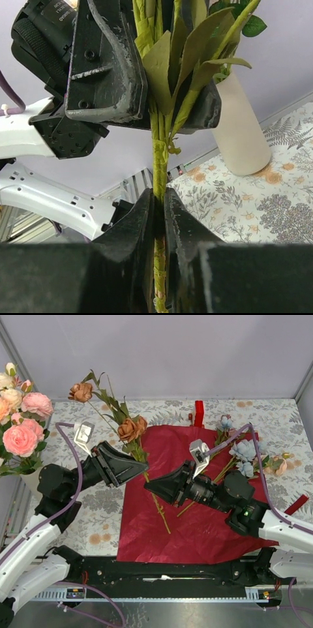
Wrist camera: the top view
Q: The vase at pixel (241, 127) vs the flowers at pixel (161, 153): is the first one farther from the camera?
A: yes
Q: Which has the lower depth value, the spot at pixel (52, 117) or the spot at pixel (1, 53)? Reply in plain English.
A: Looks like the spot at pixel (52, 117).
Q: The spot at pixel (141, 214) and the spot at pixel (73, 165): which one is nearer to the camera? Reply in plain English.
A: The spot at pixel (141, 214) is closer.
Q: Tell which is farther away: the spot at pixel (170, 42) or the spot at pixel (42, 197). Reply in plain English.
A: The spot at pixel (42, 197) is more distant.
